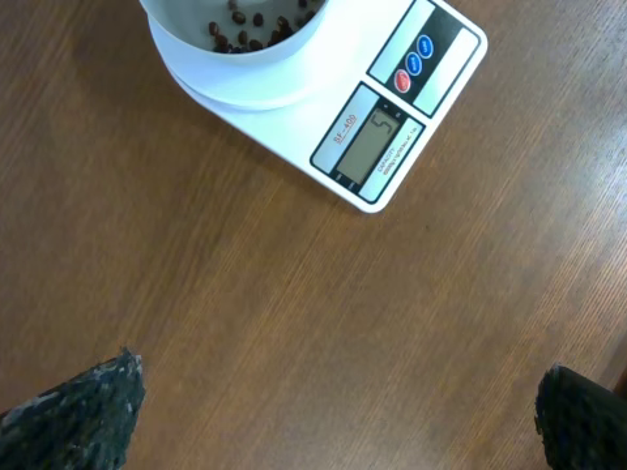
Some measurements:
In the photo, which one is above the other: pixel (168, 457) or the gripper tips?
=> the gripper tips
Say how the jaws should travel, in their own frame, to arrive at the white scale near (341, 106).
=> 0.4 centimeters to the left, 2.4 centimeters up, 23.1 centimeters forward
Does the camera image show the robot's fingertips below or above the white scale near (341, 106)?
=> below
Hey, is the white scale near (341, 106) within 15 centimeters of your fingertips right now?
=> no
